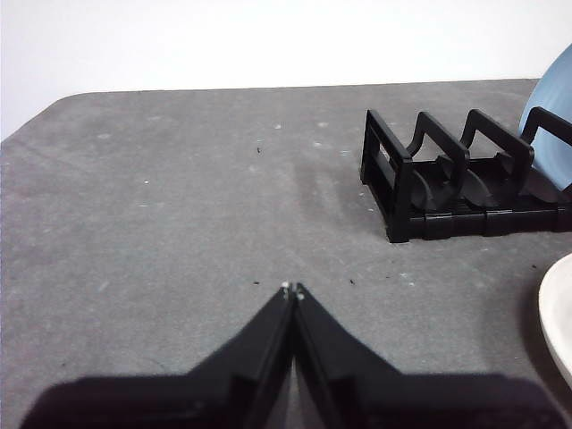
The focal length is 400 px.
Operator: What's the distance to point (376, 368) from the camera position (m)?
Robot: 0.080 meters
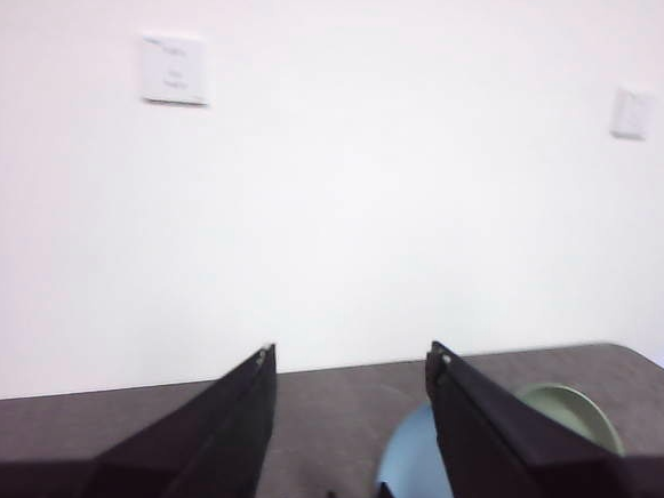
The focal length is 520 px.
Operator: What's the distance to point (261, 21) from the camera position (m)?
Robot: 0.756 meters
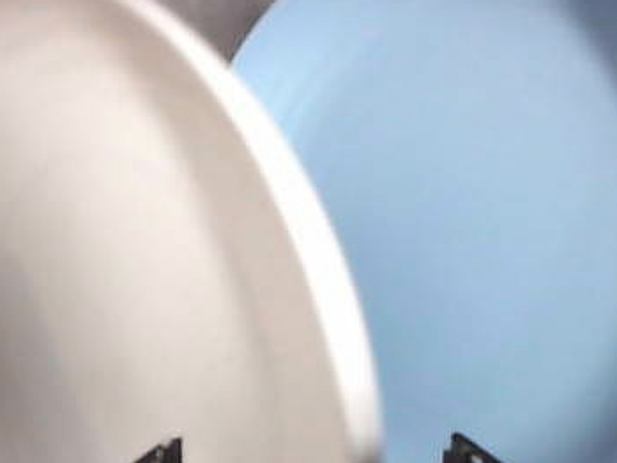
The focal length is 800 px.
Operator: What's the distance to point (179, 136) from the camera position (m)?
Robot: 0.173 meters
